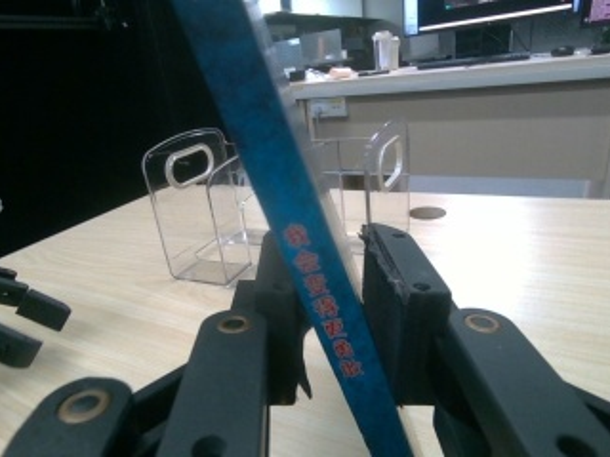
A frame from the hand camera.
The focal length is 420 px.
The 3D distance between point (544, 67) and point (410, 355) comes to 1.66 m.
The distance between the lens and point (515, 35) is 2.40 m.
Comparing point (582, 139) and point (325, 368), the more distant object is point (582, 139).
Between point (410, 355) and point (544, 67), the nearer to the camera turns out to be point (410, 355).
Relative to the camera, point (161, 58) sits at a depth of 1.62 m.
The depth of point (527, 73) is 1.44 m.
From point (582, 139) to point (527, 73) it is 0.31 m.
